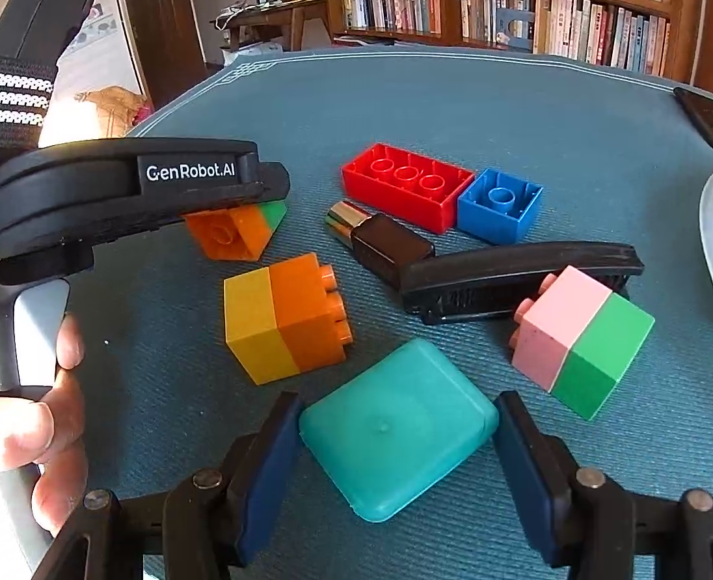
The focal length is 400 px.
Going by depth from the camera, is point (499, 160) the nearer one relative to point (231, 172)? no
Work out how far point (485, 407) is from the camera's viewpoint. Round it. around 10 centimetres
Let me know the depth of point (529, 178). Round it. around 21 centimetres
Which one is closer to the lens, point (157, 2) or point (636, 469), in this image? point (636, 469)
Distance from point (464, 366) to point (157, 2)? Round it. around 482 centimetres
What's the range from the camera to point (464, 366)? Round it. around 14 centimetres
